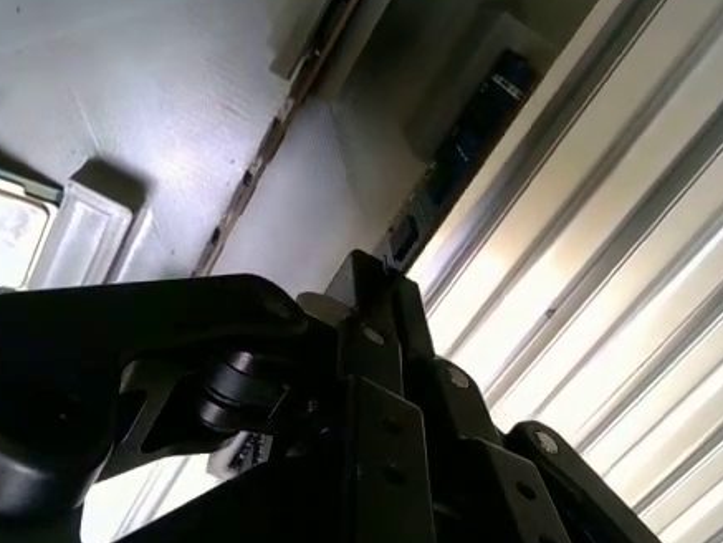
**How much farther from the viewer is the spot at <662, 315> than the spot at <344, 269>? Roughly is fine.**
2 in.

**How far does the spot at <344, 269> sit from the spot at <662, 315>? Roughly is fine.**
4 in.

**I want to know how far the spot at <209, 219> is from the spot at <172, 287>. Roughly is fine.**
3 in.

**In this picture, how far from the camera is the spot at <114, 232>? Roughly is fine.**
7 in.

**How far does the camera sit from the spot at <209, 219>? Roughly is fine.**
7 in.

